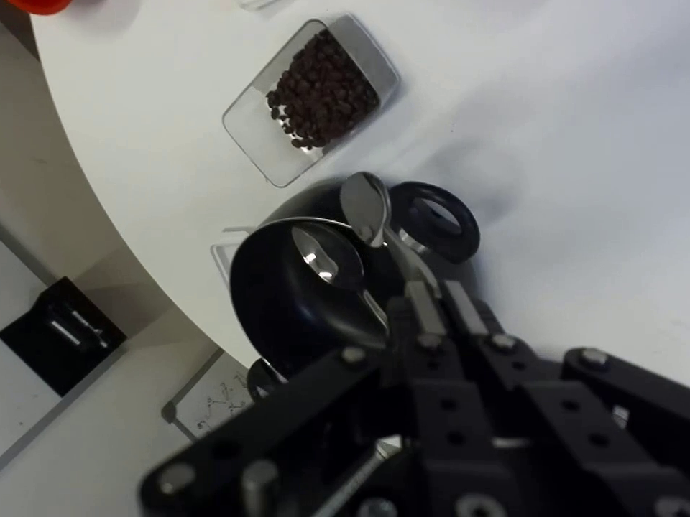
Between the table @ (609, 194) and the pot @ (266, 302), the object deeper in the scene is the pot.
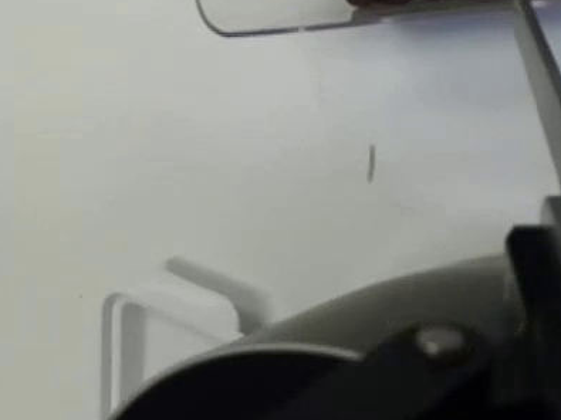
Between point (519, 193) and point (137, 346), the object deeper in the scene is point (137, 346).
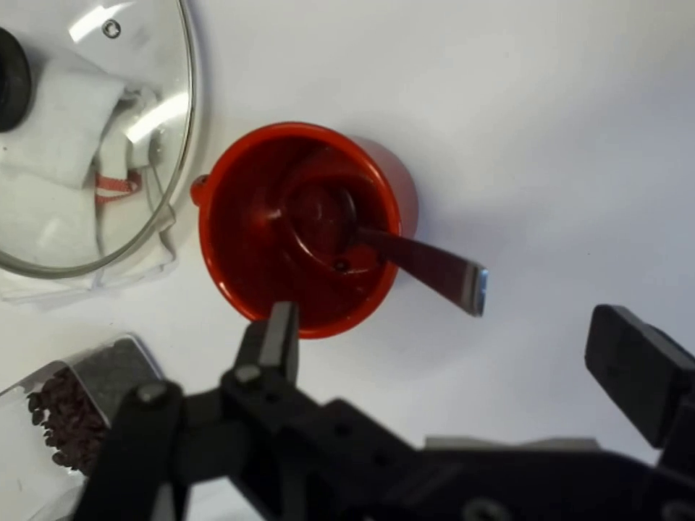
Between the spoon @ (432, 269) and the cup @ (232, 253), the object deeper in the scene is the cup.
